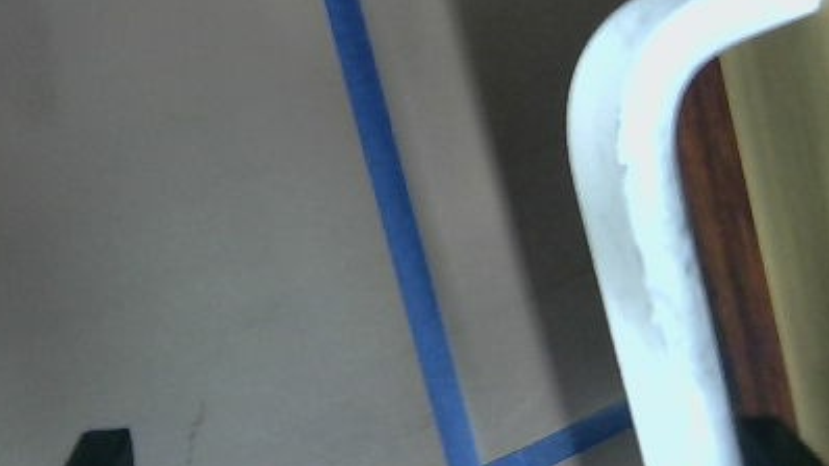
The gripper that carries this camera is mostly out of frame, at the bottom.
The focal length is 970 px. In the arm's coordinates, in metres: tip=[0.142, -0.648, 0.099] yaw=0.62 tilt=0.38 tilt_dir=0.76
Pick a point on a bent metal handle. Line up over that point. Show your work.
Bent metal handle: at (640, 63)
Spot straight below the gripper: (257, 296)
Error right in the picture ≈ 0.015 m
Error up in the picture ≈ 0.064 m
Picture right, in the arm's axes = (cos(yaw), sin(yaw)) = (cos(0.62), sin(0.62)) = (0.814, 0.581)
Picture up, in the arm's axes = (-sin(yaw), cos(yaw)) = (-0.581, 0.814)
Move = error right × picture right + error up × picture up = 0.015 × (0.814, 0.581) + 0.064 × (-0.581, 0.814) = (-0.025, 0.061) m
Goal = tip + move = (0.142, -0.648) + (-0.025, 0.061) = (0.117, -0.587) m
Length of the move = √((-0.025)² + 0.061²) = 0.066 m
Lined up before moving (within 0.02 m)? 0.066 ≥ 0.02, so no
